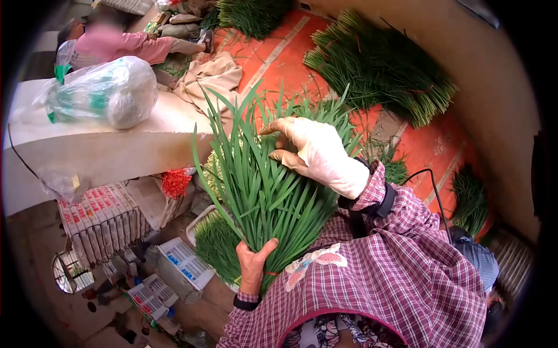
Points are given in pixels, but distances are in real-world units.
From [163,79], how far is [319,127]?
1906 millimetres

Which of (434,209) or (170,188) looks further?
(434,209)

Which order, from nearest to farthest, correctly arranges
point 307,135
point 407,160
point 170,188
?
point 307,135
point 170,188
point 407,160

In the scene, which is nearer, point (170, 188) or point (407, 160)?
point (170, 188)

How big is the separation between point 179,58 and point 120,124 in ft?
4.891

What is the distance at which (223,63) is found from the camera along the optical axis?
1.171m

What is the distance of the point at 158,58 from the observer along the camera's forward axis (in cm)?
102.7

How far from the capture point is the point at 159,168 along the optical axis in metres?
0.831

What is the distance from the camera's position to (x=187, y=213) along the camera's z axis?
5.389ft

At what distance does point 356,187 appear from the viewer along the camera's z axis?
229 mm

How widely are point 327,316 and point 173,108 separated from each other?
124.0cm

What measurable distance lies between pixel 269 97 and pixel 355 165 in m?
1.121

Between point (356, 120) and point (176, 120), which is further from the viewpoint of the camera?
point (356, 120)

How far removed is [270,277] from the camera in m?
0.375

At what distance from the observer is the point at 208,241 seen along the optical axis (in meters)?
1.108

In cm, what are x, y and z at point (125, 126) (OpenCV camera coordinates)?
(-53.3, -18.0, 45.6)

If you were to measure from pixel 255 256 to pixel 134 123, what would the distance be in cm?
61.9

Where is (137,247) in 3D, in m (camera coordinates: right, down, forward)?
(-1.532, 0.804, 1.447)

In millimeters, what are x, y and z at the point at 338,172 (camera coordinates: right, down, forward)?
(87, -5, 228)

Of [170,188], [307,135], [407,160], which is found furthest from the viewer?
[407,160]

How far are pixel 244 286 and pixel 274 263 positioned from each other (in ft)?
0.278

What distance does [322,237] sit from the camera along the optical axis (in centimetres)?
38.7

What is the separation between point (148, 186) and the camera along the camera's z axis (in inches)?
58.06
